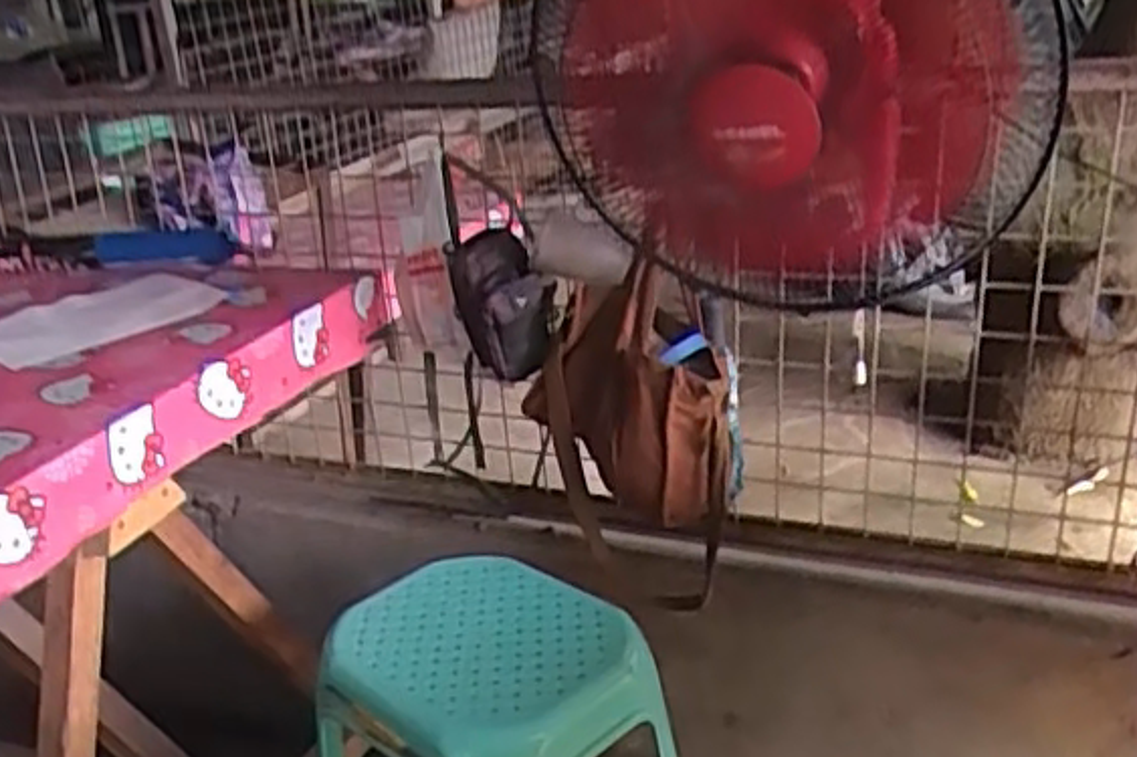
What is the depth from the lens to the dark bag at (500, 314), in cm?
142.2
